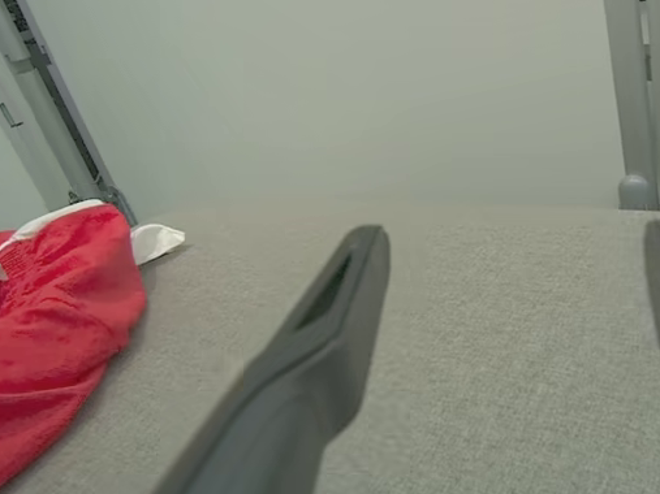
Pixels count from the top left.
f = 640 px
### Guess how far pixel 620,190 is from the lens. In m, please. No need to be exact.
0.74 m

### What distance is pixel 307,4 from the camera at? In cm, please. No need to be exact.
88 cm

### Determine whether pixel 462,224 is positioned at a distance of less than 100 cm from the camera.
yes

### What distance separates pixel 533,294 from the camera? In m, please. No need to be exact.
0.36 m

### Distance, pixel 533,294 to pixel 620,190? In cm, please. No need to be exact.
46 cm

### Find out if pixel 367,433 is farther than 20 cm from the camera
yes

